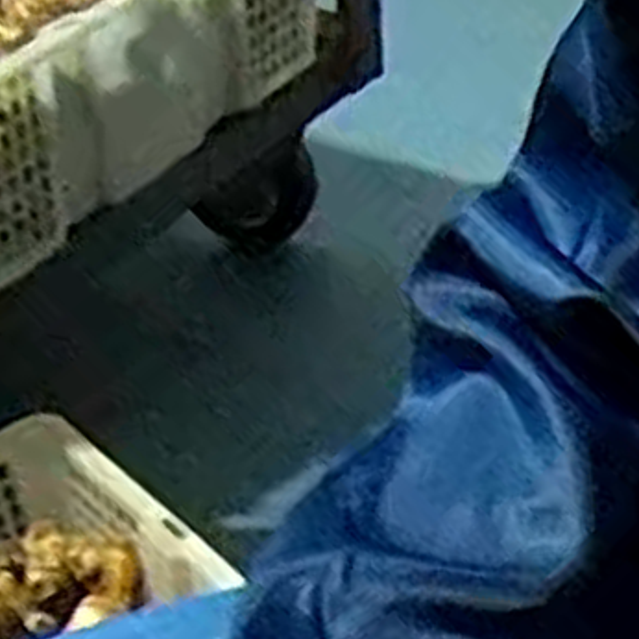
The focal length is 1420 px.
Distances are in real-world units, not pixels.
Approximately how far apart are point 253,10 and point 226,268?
23.1 centimetres

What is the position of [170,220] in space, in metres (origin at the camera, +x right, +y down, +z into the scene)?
(-0.115, -0.076, 1.115)

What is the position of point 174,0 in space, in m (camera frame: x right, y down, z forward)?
(-0.099, -0.218, 0.994)

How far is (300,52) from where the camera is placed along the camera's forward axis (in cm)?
116.8

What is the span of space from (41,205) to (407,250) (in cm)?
53.7

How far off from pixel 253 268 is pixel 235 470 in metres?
0.23

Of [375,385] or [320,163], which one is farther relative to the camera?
[375,385]

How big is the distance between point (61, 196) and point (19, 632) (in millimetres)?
302

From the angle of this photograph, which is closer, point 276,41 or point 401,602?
point 401,602

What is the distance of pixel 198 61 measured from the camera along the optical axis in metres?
1.06

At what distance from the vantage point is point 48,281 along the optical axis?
1.03 m

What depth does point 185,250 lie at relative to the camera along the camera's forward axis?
1160mm

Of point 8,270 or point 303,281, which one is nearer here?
point 8,270

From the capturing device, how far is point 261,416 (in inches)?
53.76

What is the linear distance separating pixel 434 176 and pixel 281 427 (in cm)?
29.6

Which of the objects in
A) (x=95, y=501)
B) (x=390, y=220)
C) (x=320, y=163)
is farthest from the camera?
(x=390, y=220)

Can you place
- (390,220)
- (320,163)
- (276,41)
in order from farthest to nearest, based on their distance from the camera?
1. (390,220)
2. (320,163)
3. (276,41)

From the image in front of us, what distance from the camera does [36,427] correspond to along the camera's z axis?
96.1cm

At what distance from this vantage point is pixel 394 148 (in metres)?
1.36

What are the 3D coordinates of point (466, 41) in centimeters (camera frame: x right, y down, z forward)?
(14.7, -27.6, 141.7)

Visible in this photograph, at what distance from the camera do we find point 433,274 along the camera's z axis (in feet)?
1.23

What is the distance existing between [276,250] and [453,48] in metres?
0.30

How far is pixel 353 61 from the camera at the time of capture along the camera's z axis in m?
1.24
